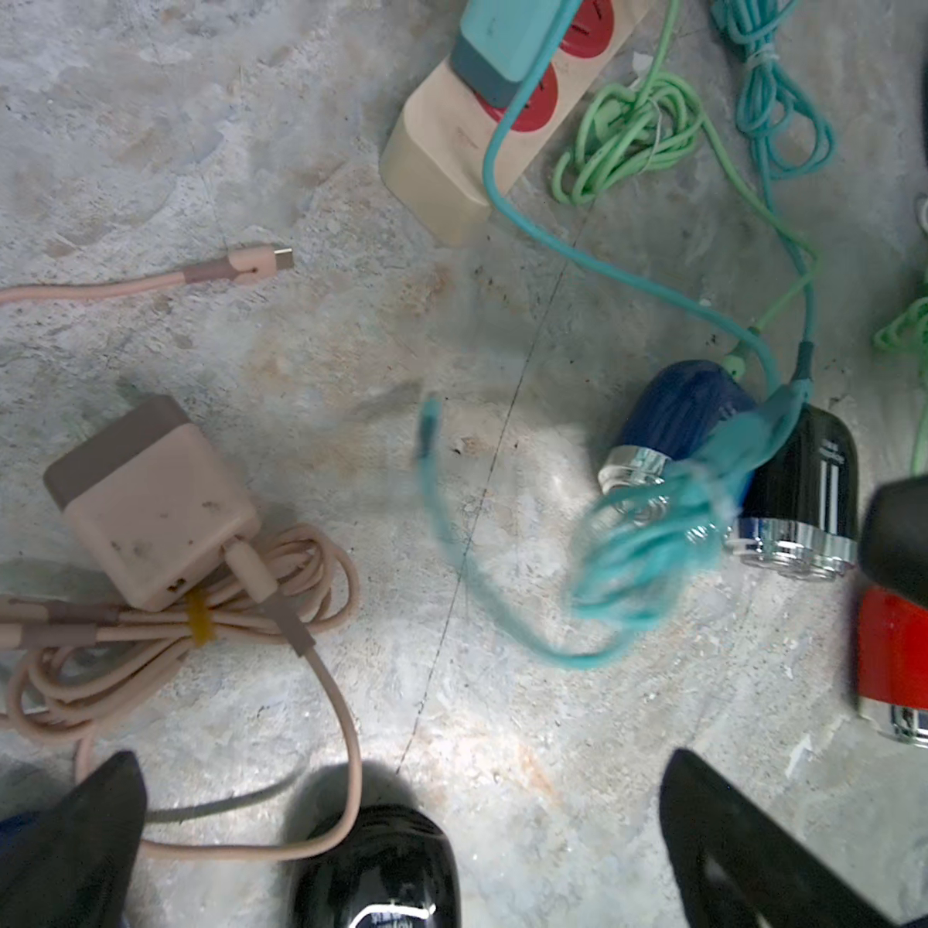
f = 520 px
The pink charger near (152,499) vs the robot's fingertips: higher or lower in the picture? Higher
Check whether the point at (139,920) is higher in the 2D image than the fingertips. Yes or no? No
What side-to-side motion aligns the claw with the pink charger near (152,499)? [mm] Left: 69 mm
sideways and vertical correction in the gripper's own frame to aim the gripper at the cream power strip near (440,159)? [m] Right: 0.014 m, up: 0.098 m
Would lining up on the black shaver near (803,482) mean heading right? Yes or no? Yes
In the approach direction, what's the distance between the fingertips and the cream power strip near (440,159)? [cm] 15.0 cm
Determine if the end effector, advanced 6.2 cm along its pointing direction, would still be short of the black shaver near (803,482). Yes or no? Yes
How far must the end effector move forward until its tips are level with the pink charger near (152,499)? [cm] 6.3 cm
